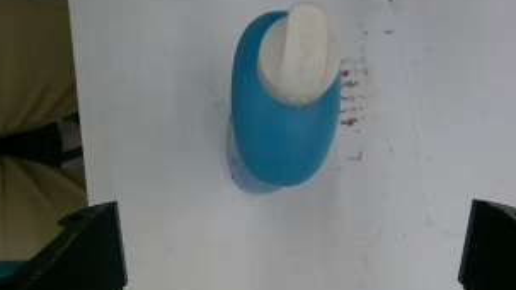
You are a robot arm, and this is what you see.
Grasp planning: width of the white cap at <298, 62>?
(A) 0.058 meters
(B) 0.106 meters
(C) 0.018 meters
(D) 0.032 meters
D
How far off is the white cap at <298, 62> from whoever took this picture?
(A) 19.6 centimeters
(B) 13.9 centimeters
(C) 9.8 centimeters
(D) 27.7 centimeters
B
